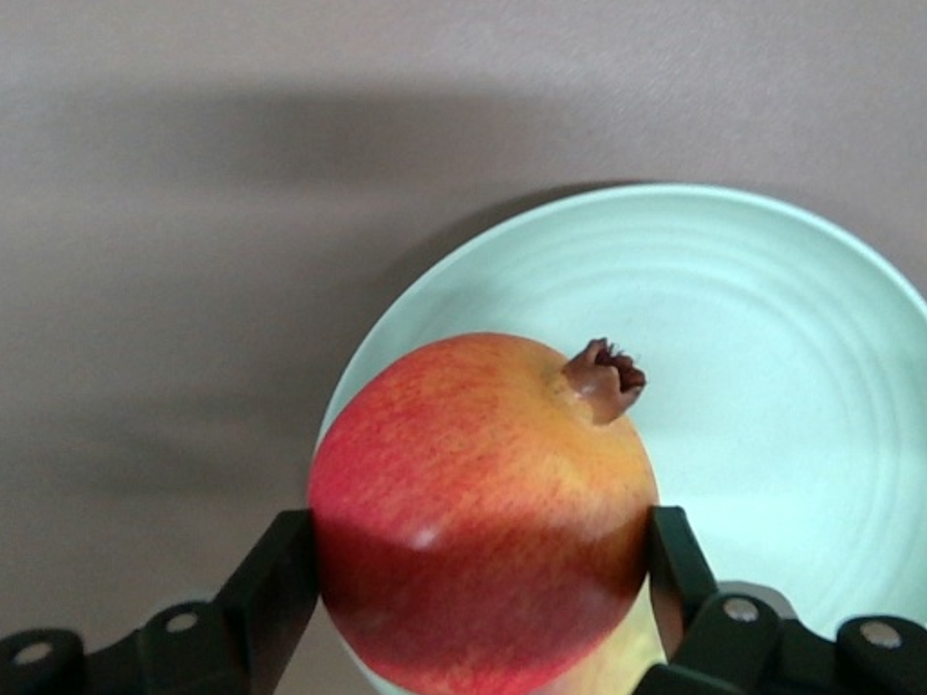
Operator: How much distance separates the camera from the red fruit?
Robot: 5.1 inches
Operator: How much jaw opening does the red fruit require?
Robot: 2.8 inches
